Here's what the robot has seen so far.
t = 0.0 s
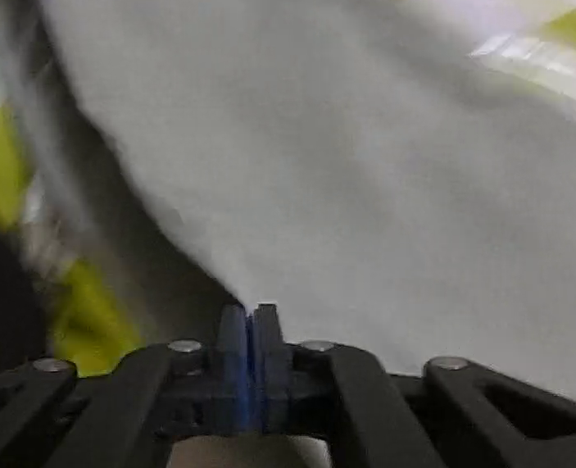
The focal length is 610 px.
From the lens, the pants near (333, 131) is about 26.1 cm away.
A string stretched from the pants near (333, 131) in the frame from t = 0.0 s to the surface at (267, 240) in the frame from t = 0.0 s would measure 6.2 cm.
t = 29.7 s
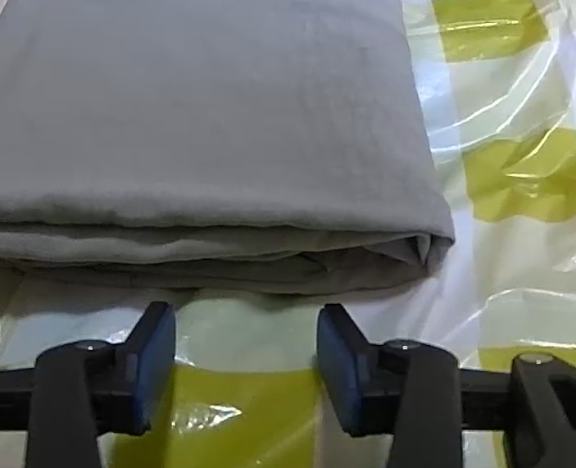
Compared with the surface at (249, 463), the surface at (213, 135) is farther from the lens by 4.4 cm.
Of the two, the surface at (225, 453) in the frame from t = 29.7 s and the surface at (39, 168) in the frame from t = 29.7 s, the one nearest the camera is the surface at (225, 453) in the frame from t = 29.7 s.
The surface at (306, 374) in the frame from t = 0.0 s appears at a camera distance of 10.2 cm.
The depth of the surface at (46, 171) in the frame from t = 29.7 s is 19.1 cm.
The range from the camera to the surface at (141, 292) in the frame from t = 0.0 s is 22.0 cm.
